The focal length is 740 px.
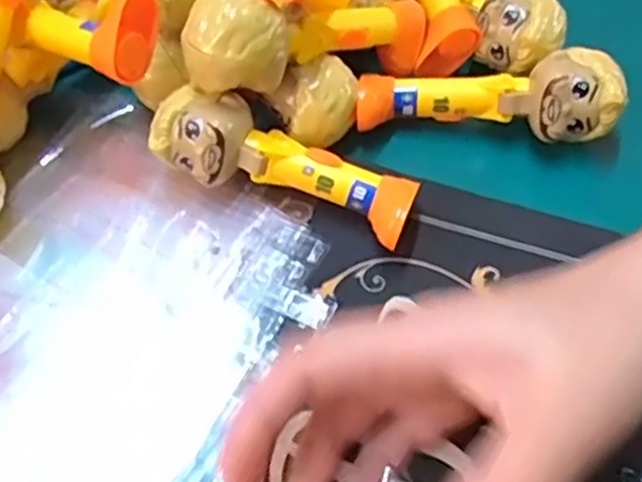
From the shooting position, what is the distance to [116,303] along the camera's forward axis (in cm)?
31.2

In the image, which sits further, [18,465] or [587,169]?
[587,169]

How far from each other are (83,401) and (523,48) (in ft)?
0.849

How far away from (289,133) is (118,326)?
117mm

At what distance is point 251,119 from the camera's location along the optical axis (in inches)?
13.36

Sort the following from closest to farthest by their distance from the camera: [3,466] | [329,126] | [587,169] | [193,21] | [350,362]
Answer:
1. [350,362]
2. [3,466]
3. [193,21]
4. [329,126]
5. [587,169]

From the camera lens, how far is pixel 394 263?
32.7cm

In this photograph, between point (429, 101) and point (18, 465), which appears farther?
point (429, 101)

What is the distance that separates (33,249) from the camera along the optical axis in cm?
33.0

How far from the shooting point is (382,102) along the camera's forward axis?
0.352m

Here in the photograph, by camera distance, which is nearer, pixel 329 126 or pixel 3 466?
pixel 3 466

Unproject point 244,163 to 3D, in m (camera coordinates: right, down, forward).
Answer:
(-0.035, -0.035, 0.331)

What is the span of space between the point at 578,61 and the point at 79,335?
253 millimetres

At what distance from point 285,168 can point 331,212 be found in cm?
3.0

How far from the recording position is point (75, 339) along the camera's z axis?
302 millimetres

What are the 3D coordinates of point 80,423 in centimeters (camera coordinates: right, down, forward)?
(-9.3, 7.0, 28.3)

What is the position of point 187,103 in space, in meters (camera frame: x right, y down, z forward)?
(-0.059, -0.061, 0.325)

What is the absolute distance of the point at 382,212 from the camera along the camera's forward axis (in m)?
0.318

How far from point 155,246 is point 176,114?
0.195 ft

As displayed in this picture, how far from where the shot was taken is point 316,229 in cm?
33.8

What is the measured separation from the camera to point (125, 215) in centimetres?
33.5

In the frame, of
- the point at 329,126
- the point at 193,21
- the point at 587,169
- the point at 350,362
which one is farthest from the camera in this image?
the point at 587,169

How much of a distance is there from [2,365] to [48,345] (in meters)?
0.020
